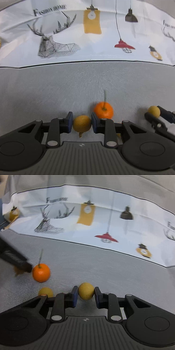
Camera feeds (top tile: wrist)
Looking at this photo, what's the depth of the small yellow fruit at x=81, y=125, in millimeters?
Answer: Approx. 127 millimeters.
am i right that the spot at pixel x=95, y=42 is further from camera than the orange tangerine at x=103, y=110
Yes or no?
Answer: Yes.
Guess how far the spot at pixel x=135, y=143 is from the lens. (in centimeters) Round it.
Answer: Approx. 6 centimeters.
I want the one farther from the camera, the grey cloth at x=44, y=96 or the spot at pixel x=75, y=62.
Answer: The spot at pixel x=75, y=62.
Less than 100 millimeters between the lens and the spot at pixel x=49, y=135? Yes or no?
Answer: Yes.
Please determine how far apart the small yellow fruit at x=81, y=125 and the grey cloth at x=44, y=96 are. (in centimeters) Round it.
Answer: Approx. 12 centimeters.
